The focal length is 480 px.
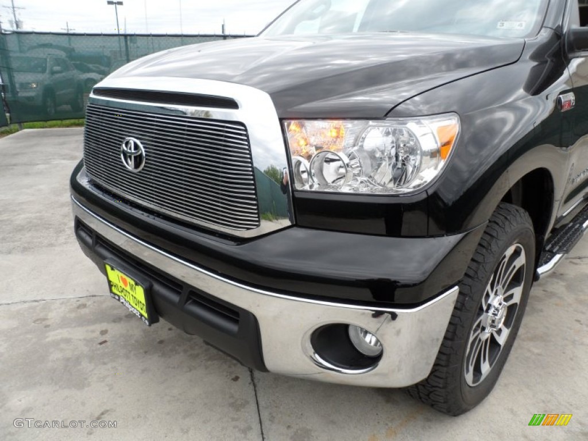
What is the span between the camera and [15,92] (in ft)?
31.8

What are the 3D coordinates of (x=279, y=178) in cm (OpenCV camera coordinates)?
(-5, -13, 149)

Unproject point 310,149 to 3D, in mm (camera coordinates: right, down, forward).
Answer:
(53, -221, 1495)

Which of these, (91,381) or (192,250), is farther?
(91,381)

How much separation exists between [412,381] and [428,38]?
1.42m

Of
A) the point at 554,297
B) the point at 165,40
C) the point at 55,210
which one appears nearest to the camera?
the point at 554,297

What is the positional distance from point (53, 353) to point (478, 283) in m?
2.02

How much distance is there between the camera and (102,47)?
428 inches

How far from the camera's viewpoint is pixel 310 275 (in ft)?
4.64

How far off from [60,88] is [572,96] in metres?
10.5

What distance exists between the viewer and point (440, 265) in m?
1.41

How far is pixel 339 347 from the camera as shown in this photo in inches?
63.4

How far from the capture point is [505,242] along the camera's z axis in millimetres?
1693

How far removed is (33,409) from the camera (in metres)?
2.02

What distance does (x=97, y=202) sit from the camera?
82.7 inches

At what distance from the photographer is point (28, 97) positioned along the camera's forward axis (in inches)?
389

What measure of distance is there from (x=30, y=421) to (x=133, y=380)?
422mm

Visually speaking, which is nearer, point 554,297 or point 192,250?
point 192,250

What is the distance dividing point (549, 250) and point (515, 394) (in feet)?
2.83

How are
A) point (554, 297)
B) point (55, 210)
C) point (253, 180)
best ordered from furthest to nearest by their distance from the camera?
1. point (55, 210)
2. point (554, 297)
3. point (253, 180)

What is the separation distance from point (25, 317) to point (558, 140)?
2.85 meters

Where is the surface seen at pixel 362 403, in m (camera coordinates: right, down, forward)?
(0.29, 0.78, 2.04)

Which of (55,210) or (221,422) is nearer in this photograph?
(221,422)
